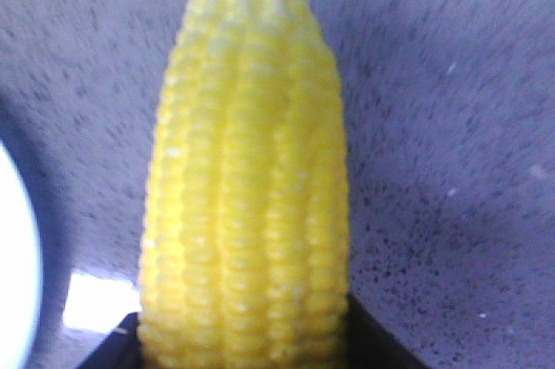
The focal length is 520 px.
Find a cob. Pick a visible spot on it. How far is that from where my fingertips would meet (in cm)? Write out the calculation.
Where the fingertips would meet: at (249, 348), depth ≈ 11.7 cm
Cob: at (242, 279), depth ≈ 8.6 cm
Forward = object depth - fingertip depth = 8.6 - 11.7 = -3.1 cm
Right of the fingertips ≈ -0.2 cm
Down from the fingertips ≈ -2.0 cm
Total distance = sqrt(forward^2 + right^2 + down^2) = sqrt((-3.1)^2 + (-0.2)^2 + (-2.0)^2) = 3.7 cm
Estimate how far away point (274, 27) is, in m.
0.098
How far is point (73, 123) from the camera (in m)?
0.219
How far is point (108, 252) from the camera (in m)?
0.221
